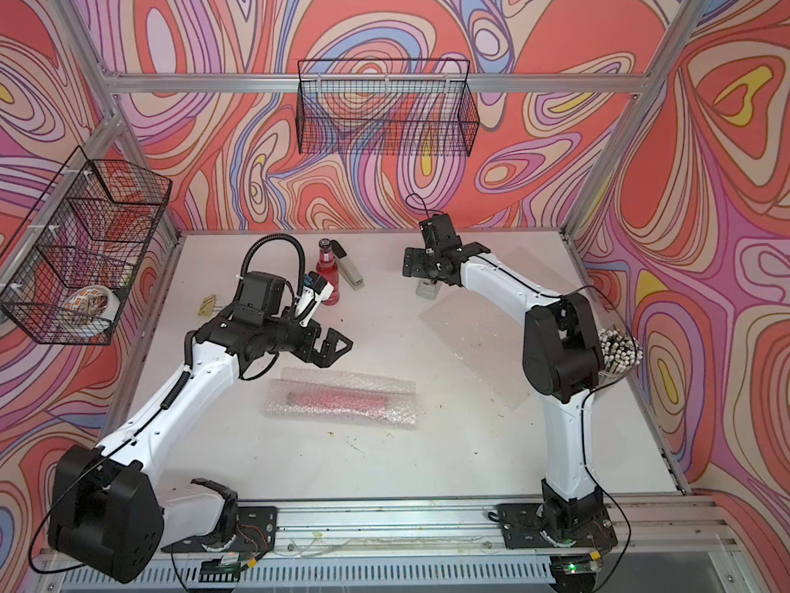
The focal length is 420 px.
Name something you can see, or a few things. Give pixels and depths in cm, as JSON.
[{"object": "patterned bowl in basket", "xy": [92, 308], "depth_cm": 73.2}]
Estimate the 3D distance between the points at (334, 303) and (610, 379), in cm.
62.1
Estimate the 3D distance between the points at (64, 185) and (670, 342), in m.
1.252
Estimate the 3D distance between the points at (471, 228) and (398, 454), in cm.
71.1
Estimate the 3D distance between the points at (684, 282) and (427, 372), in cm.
54.7
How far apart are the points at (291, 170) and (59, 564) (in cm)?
93.5
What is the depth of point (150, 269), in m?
1.149
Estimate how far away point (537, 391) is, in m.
0.600
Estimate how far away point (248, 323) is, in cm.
62.9
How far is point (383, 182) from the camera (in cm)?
114.9
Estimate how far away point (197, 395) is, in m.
0.494
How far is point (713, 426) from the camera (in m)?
0.774
